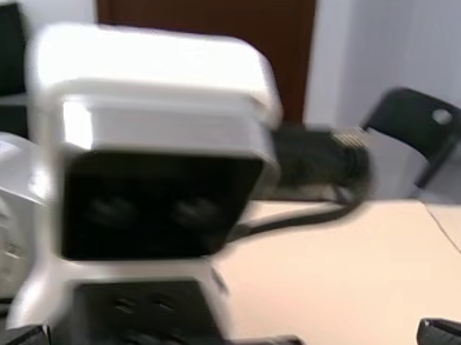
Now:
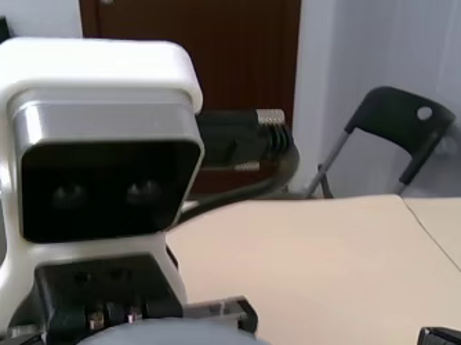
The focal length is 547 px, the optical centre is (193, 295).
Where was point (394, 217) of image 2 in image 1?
[416, 225]
